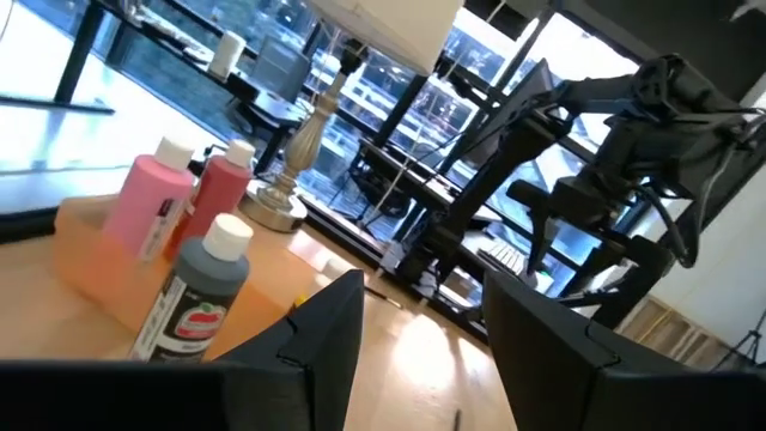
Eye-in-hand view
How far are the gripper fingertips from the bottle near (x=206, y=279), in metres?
Around 0.197 metres.

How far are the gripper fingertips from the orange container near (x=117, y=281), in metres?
Around 0.338 metres.

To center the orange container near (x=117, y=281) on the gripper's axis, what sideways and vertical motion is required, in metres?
Left 0.248 metres, down 0.112 metres.

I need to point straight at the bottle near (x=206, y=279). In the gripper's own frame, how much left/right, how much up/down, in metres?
Left 0.130 metres, down 0.070 metres.

